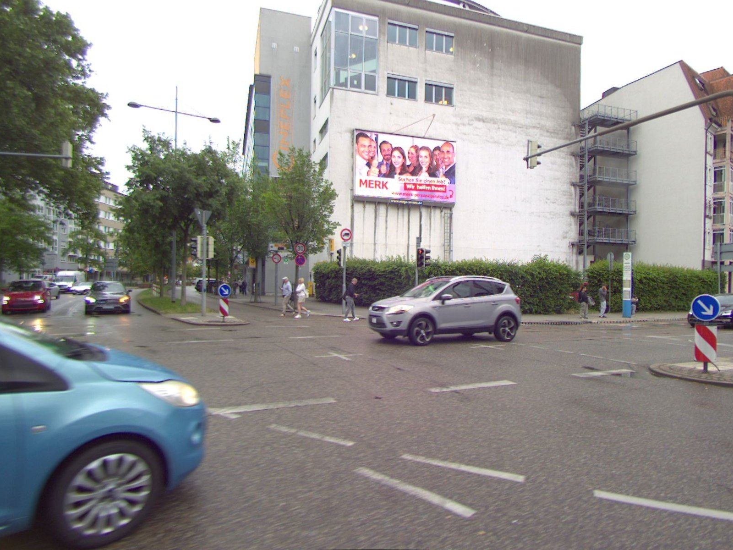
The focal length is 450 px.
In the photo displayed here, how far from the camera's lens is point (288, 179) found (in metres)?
23.2

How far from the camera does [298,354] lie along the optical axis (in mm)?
8748

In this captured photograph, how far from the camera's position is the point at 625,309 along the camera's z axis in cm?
2404

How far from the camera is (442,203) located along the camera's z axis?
133 feet

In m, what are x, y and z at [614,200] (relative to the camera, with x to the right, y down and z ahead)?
(26.36, -7.58, 47.39)

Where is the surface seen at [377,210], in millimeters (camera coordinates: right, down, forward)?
(961, -5325, 38719)

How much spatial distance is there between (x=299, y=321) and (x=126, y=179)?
451 inches

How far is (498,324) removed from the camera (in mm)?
12108

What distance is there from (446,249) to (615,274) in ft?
52.3

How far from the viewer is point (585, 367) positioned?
7960mm

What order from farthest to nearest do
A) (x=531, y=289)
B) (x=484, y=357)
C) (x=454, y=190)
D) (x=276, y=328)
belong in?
(x=454, y=190)
(x=531, y=289)
(x=276, y=328)
(x=484, y=357)

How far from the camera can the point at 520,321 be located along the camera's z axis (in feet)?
40.7

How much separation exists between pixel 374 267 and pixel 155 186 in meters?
11.8

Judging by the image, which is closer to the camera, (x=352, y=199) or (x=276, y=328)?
(x=276, y=328)

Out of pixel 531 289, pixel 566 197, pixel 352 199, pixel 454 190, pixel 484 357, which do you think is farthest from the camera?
pixel 566 197

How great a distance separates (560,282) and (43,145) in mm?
25468

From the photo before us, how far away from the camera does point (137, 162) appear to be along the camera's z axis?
19663mm

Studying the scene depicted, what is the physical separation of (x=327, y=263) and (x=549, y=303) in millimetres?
14641

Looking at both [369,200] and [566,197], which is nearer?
[369,200]

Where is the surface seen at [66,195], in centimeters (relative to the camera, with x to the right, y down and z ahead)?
(-1826, -467, 2795)

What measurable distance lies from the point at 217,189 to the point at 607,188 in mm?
43370

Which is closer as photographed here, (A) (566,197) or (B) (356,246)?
(B) (356,246)

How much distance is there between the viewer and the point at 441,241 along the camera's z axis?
40.5 metres
